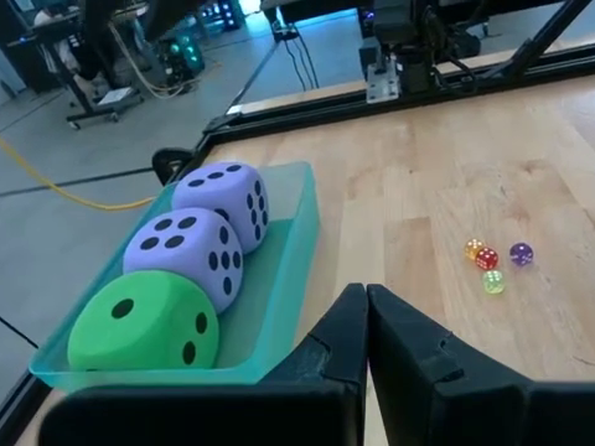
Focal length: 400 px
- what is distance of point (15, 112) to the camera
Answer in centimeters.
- 542.9 cm
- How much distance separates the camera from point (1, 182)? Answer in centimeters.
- 354.5 cm
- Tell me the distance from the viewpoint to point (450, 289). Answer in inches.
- 12.8 in
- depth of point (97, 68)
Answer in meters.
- 4.344 m
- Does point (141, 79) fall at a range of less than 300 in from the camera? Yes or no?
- yes
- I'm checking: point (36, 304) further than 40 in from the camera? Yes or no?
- yes
